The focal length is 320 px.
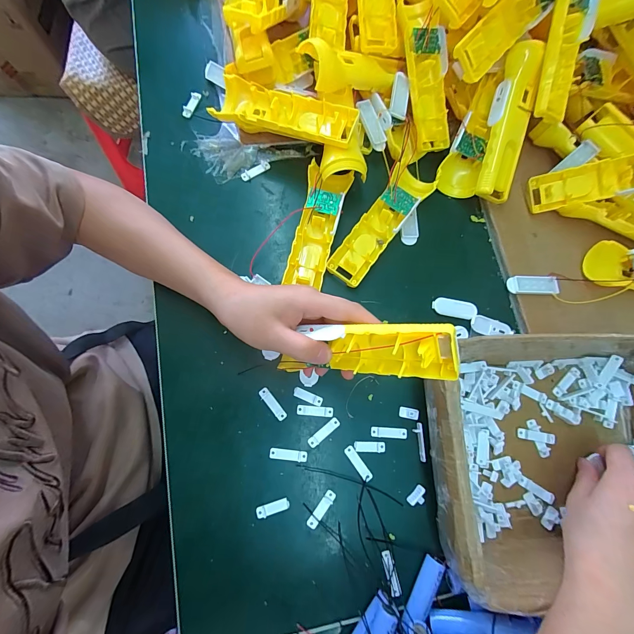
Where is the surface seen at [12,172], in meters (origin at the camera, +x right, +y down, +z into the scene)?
(-0.242, -0.115, 0.253)

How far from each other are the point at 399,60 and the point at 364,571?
1.841 feet

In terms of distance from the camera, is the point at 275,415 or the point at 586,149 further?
the point at 586,149

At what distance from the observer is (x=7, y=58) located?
1.037 m

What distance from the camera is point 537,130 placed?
38.7cm

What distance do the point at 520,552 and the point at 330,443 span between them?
0.194m

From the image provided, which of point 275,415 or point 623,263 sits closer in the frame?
point 275,415

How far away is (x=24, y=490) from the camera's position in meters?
0.215

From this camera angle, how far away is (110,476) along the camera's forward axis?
0.340m

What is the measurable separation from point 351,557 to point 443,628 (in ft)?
0.302

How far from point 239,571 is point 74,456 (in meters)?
0.206

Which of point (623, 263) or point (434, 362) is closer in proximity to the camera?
point (434, 362)

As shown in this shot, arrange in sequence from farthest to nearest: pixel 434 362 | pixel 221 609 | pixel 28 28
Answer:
1. pixel 28 28
2. pixel 221 609
3. pixel 434 362

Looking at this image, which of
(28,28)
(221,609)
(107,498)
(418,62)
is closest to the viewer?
(221,609)

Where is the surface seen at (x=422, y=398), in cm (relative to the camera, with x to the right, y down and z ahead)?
(11.2, 8.6, 33.6)

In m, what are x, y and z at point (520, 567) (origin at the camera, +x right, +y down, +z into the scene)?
(0.175, 0.215, 0.273)

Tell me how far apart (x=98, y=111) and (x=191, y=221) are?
0.631 metres

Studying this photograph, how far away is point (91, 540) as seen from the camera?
0.297 m

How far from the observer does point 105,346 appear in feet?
1.384

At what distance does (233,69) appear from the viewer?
35.6 cm

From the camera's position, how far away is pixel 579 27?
32.5 centimetres

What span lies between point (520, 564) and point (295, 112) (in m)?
0.488

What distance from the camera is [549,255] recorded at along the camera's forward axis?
1.236 feet
